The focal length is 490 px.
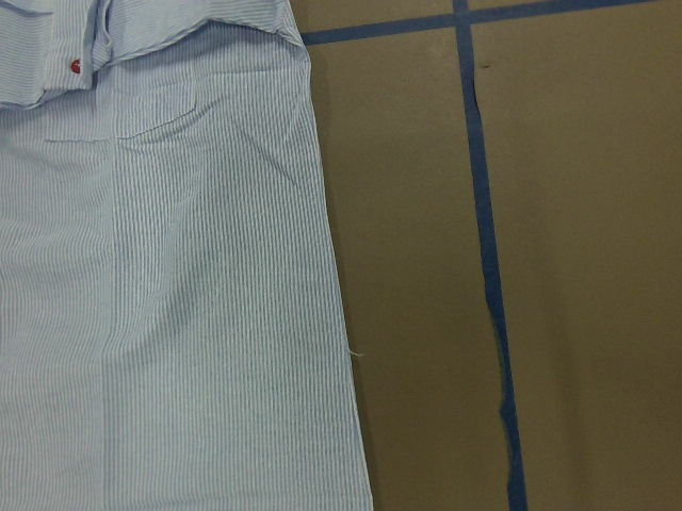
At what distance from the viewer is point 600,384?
282mm

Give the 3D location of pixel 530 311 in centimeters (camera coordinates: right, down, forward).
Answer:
(11.2, 3.4, 29.4)

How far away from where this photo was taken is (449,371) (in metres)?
0.293

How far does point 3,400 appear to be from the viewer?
0.316 metres

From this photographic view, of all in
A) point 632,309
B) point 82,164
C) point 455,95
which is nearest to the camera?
point 632,309

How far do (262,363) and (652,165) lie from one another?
0.883ft

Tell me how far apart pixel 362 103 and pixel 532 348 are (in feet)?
0.622

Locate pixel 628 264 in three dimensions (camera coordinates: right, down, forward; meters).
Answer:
(0.170, 0.006, 0.293)

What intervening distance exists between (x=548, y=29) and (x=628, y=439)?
259 millimetres

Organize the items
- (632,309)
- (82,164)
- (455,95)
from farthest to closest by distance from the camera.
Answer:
1. (82,164)
2. (455,95)
3. (632,309)

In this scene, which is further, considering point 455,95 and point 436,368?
point 455,95

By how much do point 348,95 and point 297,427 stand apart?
0.714ft

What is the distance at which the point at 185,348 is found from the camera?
12.28 inches

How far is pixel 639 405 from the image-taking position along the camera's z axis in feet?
0.911

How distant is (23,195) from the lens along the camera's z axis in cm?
34.6

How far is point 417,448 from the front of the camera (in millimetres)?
287

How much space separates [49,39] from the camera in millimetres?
365

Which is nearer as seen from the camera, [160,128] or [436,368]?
[436,368]

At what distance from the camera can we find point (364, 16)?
1.129ft

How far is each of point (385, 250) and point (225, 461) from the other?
16.1 cm

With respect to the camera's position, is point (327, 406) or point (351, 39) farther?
point (351, 39)

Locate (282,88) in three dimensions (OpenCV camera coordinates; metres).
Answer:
(-0.041, -0.114, 0.339)

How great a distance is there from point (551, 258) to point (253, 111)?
0.217 metres
